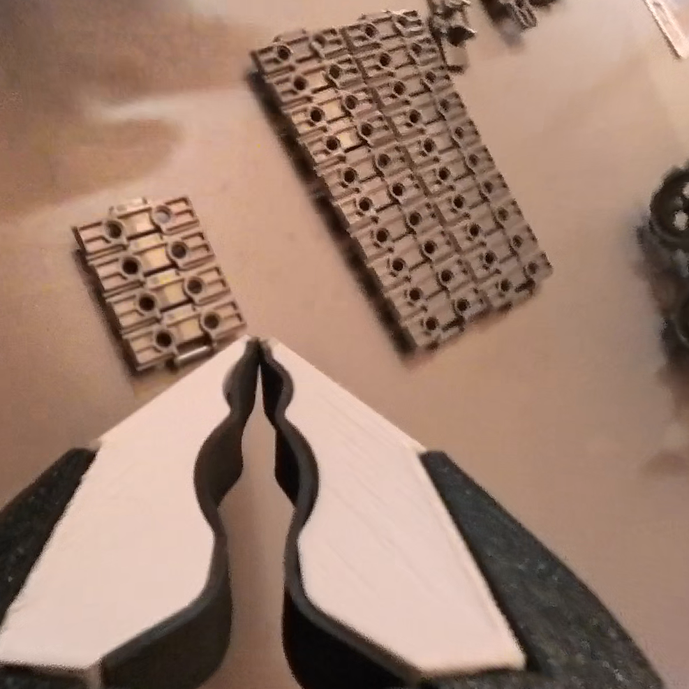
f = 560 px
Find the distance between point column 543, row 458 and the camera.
~0.22 m.
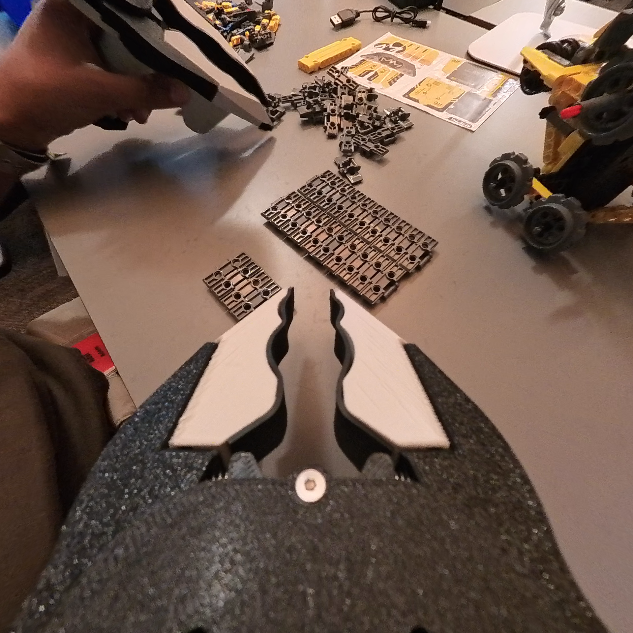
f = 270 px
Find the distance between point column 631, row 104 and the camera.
~0.14 m.
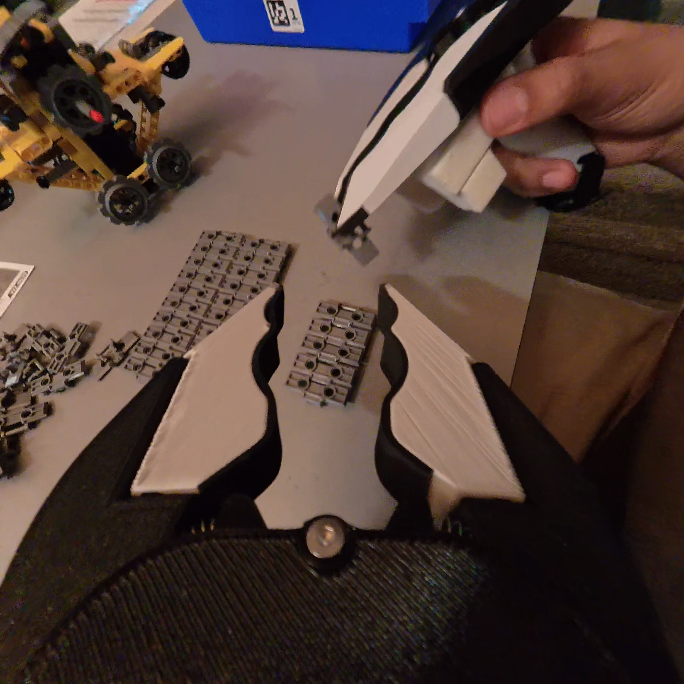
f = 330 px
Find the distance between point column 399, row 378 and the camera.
~0.10 m.
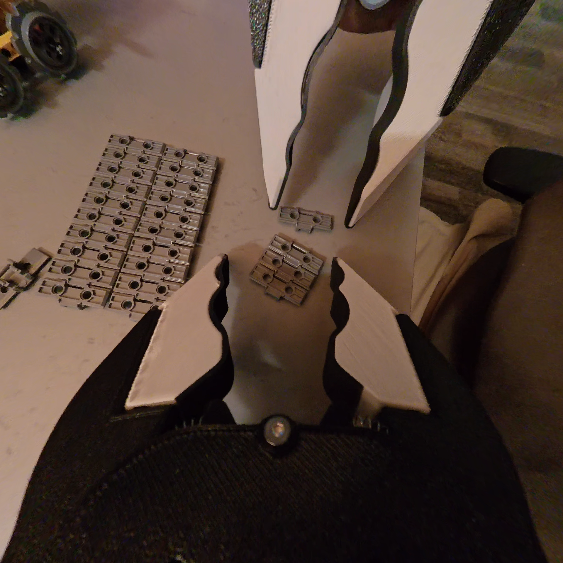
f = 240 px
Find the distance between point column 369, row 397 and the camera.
~0.06 m.
